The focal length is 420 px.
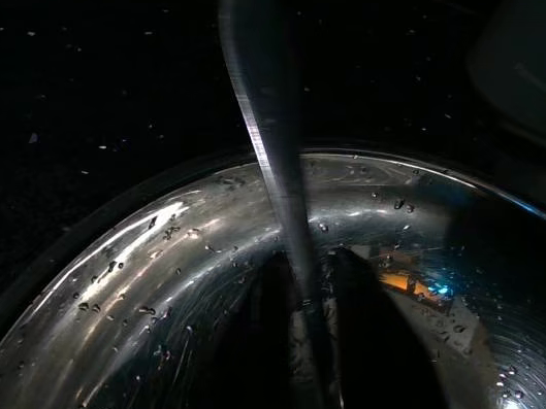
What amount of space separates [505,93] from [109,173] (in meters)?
0.247

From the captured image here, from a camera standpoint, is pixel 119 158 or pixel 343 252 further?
pixel 119 158

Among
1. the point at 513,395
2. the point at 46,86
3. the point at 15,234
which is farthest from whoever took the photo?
the point at 46,86

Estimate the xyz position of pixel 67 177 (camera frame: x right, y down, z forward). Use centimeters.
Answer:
(-9.8, -1.3, 20.1)

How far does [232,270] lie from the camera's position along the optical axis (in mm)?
121

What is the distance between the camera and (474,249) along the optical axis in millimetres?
129

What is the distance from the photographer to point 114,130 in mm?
223

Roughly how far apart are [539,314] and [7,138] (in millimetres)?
235

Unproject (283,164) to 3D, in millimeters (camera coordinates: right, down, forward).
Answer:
(3, -11, 110)

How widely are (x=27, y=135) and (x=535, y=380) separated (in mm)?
235

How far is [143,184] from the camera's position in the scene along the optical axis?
0.115 metres

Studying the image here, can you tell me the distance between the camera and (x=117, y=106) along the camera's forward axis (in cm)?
23.3

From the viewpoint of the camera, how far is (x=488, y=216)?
12.8cm

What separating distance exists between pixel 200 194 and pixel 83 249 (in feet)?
0.109

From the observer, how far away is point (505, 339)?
0.125m

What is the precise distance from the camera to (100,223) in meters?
0.112

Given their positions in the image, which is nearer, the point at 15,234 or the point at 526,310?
the point at 526,310

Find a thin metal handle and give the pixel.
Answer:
(264, 104)
